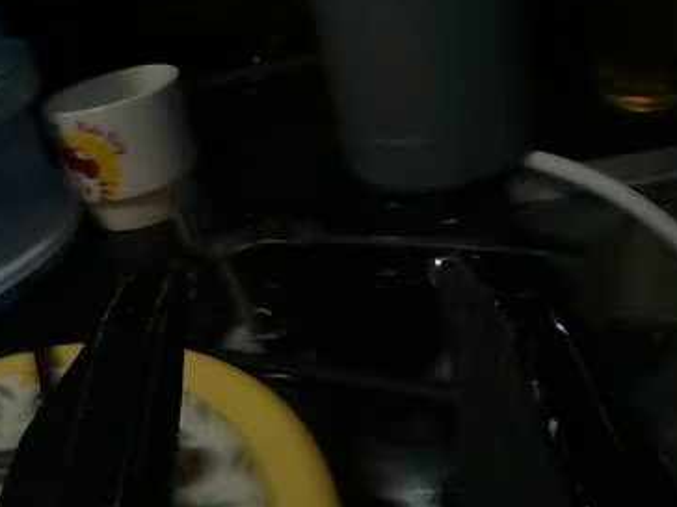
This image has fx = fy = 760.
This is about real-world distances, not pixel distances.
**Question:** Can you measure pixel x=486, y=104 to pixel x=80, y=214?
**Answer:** Roughly 9 inches

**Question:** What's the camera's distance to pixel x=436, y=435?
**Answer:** Roughly 10 inches

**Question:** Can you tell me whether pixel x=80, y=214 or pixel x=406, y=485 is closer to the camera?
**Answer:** Pixel x=406, y=485

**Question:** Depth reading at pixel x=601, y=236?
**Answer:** Roughly 16 inches

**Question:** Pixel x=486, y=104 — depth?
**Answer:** Roughly 15 inches

